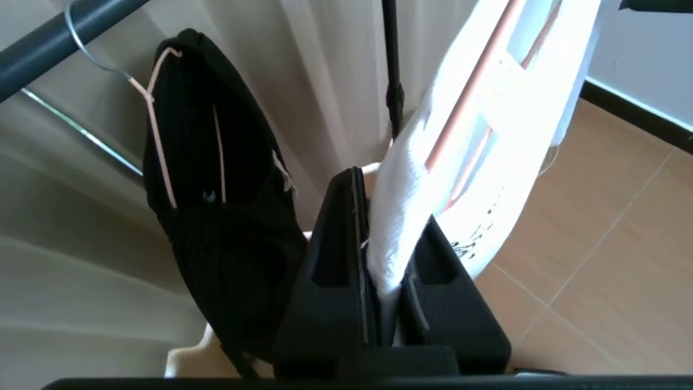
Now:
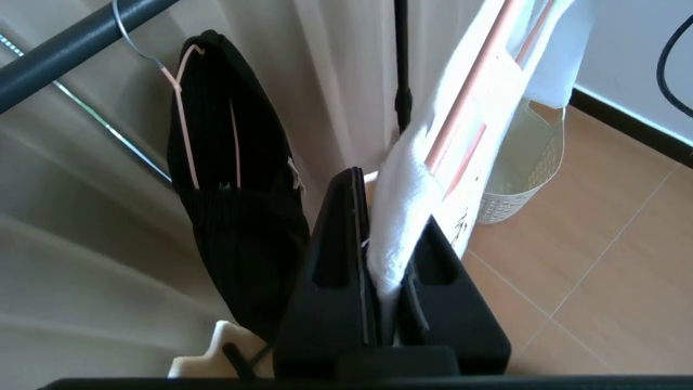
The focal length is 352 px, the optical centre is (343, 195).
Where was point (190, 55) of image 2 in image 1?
[164, 60]
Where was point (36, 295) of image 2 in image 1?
[22, 307]
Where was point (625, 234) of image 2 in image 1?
[622, 221]
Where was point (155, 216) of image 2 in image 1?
[143, 221]
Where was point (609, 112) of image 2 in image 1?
[605, 96]
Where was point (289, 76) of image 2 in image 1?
[276, 72]
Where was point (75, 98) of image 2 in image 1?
[47, 105]
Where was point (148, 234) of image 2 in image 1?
[137, 240]
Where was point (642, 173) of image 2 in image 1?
[639, 159]
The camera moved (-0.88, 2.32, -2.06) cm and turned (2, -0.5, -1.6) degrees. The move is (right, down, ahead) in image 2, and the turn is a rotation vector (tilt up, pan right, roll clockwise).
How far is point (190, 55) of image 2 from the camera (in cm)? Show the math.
Match in image 1: (164, 60)
Lens distortion: small
Without the rotation = (164, 60) rotated by (-2, 0.5, 1.6) degrees = (174, 70)
Parallax in x = 174 - 190 = -16 px
Pixels from centre = 174 - 343 = -169 px
Depth = (focal length · move right - pixels from centre · move ahead) / parallax = (352 · (-0.88) - (-169) · (-2.06)) / (-16) = (-309.76 - 348.14) / (-16) = -657.9 / (-16) = 41.1 cm
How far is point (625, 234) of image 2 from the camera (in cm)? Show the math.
Match in image 1: (622, 221)
Lens distortion: small
Without the rotation = (622, 221) rotated by (-2, 0.5, 1.6) degrees = (627, 242)
Parallax in y = 242 - 234 = 8 px, too small to triangulate
Estimated depth ≈ 124.4 cm
